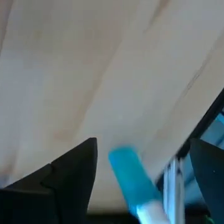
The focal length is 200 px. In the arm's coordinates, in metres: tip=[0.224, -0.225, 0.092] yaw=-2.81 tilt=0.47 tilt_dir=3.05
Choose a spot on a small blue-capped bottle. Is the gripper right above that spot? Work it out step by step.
Small blue-capped bottle: at (129, 181)
Where the gripper would land: (96, 93)
Gap right in the picture ≈ 0.014 m
Gap up in the picture ≈ -0.077 m
Picture right, in the arm's axes = (cos(yaw), sin(yaw)) = (cos(-2.81), sin(-2.81)) = (-0.946, -0.326)
Picture up, in the arm's axes = (-sin(yaw), cos(yaw)) = (0.326, -0.946)
Move = gap right * picture right + gap up * picture up = 0.014 * (-0.946, -0.326) + (-0.077) * (0.326, -0.946) = (-0.038, 0.068) m
Target = tip + move = (0.224, -0.225) + (-0.038, 0.068) = (0.186, -0.157) m
Length of the move = sqrt((-0.038)^2 + 0.068^2) = 0.078 m
Lined up (within 0.02 m)? 0.078 >= 0.02, so no
